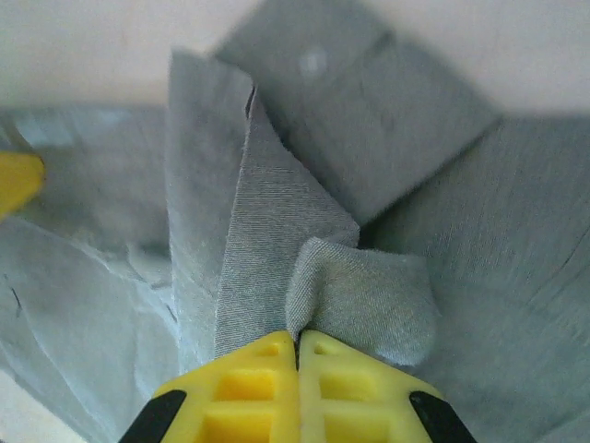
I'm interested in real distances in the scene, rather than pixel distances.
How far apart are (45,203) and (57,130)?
0.056 m

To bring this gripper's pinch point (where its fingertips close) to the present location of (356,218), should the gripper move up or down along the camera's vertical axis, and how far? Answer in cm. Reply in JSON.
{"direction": "up", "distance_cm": 3.5}

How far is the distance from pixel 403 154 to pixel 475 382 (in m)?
0.093

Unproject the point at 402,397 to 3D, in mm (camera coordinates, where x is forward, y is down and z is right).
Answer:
(62, 30, 19)

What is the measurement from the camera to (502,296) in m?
0.133

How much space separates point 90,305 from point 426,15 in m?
0.272

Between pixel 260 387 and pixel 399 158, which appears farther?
pixel 399 158

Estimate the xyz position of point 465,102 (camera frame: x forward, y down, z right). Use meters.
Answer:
(0.133, -0.044, 0.063)

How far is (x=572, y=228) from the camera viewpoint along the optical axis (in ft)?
0.398

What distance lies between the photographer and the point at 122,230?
0.745ft

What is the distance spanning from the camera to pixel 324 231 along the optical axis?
118mm

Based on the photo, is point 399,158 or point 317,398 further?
point 399,158

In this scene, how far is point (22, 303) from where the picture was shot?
1.023ft

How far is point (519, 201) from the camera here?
0.420ft

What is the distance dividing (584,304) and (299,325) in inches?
3.92

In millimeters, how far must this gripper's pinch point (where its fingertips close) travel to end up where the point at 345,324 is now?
17

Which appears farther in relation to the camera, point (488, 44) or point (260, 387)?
point (488, 44)

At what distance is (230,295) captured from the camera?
0.111 m

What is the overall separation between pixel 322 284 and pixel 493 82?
0.314 feet

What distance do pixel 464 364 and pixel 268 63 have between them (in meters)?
0.154

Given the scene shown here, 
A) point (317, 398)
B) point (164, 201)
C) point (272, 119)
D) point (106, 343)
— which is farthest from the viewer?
point (106, 343)

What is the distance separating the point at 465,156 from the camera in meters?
0.135

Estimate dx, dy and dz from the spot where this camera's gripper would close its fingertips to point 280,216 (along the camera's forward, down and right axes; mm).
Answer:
(22, -35, -5)

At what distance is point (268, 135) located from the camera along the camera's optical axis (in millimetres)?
132

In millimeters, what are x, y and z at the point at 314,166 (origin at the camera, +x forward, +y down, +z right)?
(163, -25, 10)

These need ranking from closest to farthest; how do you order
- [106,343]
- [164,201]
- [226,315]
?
[226,315] < [164,201] < [106,343]

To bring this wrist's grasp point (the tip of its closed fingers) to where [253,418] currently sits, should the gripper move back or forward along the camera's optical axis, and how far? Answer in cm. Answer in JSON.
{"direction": "back", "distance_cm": 3.5}
